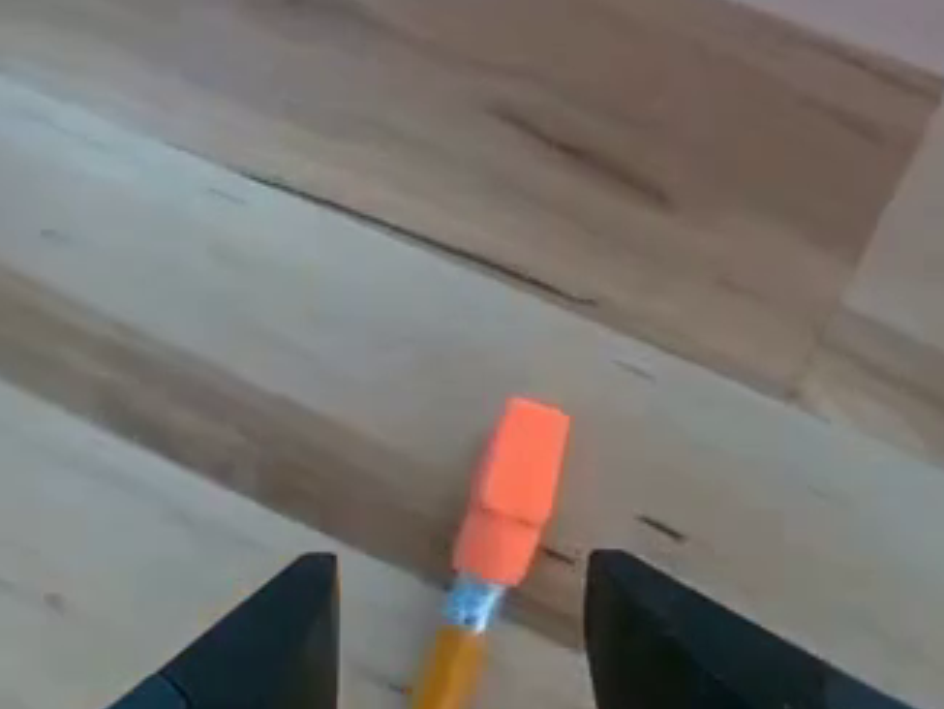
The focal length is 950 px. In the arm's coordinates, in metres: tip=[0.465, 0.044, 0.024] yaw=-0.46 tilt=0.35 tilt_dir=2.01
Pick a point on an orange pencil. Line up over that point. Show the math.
Orange pencil: at (518, 480)
Going straight down, the gripper lands at: (503, 549)
Gap right in the picture ≈ 0.002 m
Gap up in the picture ≈ 0.009 m
Picture right, in the arm's axes = (cos(yaw), sin(yaw)) = (cos(-0.46), sin(-0.46)) = (0.896, -0.444)
Picture up, in the arm's axes = (-sin(yaw), cos(yaw)) = (0.444, 0.896)
Move = gap right × picture right + gap up × picture up = 0.002 × (0.896, -0.444) + 0.009 × (0.444, 0.896) = (0.006, 0.007) m
Target = tip + move = (0.465, 0.044) + (0.006, 0.007) = (0.471, 0.051) m
Length of the move = √(0.006² + 0.007²) = 0.009 m
Lined up already (within 0.02 m)? 0.009 < 0.02, so yes
